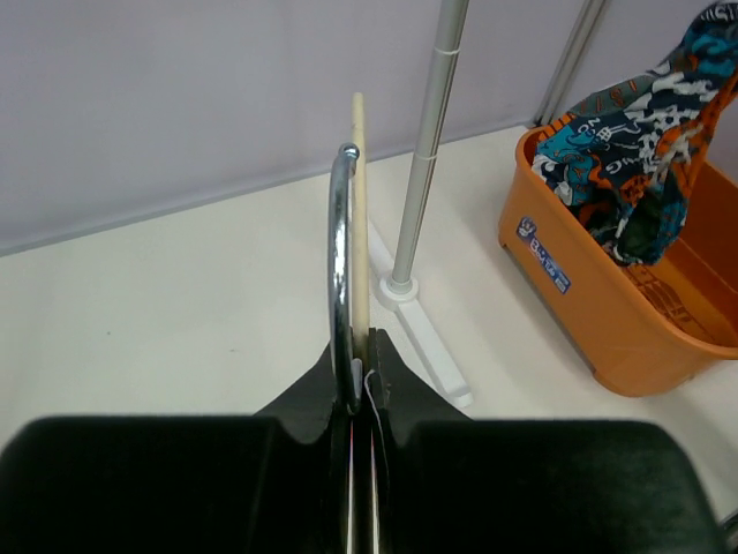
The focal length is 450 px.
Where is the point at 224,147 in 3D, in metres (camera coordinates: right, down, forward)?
(-0.227, -0.208, 0.695)

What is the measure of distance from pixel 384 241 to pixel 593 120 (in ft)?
1.083

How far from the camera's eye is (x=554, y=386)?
58.6cm

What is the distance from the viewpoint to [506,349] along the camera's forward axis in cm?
61.4

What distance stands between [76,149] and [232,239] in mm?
233

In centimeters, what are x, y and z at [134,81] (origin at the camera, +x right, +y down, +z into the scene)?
(-30.0, -25.4, 56.5)

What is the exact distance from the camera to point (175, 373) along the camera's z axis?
552 mm

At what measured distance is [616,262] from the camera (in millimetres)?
546

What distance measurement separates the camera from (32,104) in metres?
0.533

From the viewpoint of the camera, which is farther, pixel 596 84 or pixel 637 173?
pixel 596 84

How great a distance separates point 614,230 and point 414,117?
43.4 centimetres

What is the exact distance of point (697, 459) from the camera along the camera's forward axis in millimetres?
541

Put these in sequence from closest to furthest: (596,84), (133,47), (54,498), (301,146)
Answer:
(54,498) → (133,47) → (301,146) → (596,84)

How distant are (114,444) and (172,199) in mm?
768

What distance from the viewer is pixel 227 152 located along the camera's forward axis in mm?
705

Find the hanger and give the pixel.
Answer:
(359, 208)

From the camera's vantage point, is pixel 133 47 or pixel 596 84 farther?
pixel 596 84

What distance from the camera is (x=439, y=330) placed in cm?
62.3
